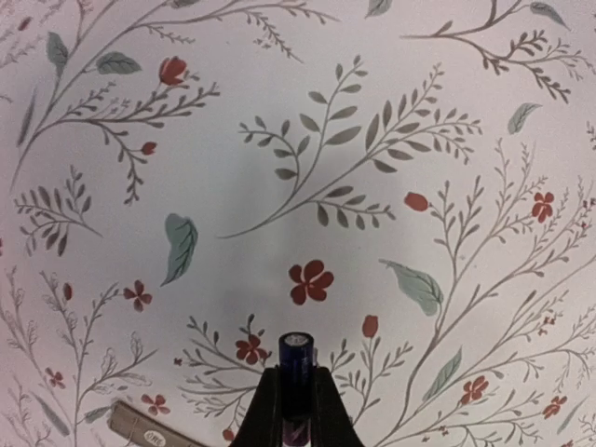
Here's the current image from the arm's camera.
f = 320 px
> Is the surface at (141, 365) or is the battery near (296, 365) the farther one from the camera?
The surface at (141, 365)
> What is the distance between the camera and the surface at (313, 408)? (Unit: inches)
About 2.9 inches
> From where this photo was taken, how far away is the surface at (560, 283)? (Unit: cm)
About 11.1 centimeters
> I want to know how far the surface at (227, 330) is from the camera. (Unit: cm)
About 11.4 centimeters
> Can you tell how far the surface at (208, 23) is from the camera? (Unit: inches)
About 4.0 inches
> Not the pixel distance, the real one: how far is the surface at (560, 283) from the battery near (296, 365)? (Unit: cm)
About 12.7 centimeters
